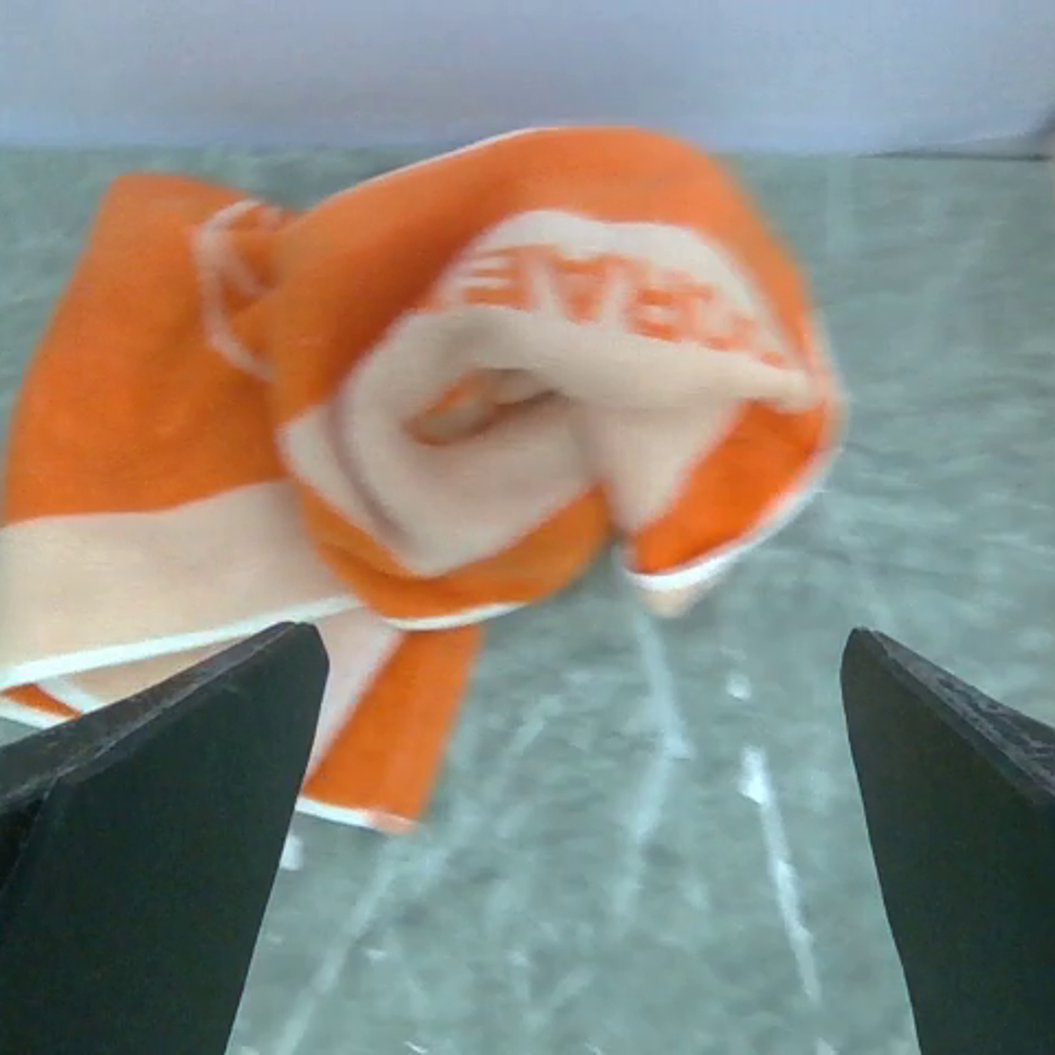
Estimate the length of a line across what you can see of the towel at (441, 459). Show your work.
Actual size ≈ 24.4 cm
Edge pixels: (45, 334), (738, 554)
Size in pixels = sqrt((738 - 45)^2 + (554 - 334)^2) = 727 px
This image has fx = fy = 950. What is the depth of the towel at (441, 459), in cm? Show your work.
Depth = focal length * actual size / size in pixels = 950 * 24.4 / 727 = 31.9 cm
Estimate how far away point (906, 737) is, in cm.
11.6
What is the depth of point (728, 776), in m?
0.371
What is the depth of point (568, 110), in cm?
41.0
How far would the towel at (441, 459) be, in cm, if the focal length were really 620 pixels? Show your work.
Depth = focal length * actual size / size in pixels = 620 * 24.4 / 727 = 20.8 cm
